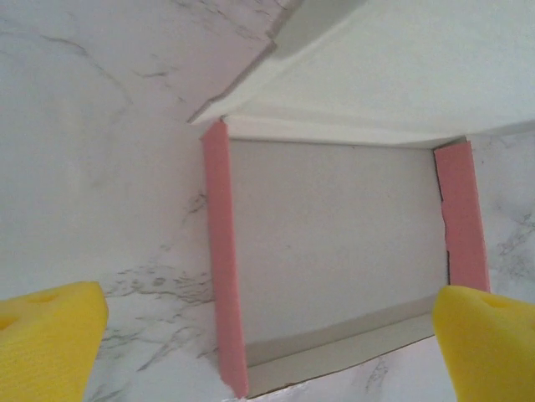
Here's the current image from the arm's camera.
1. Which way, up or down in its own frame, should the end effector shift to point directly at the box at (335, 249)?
down
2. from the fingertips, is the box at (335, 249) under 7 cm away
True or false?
false
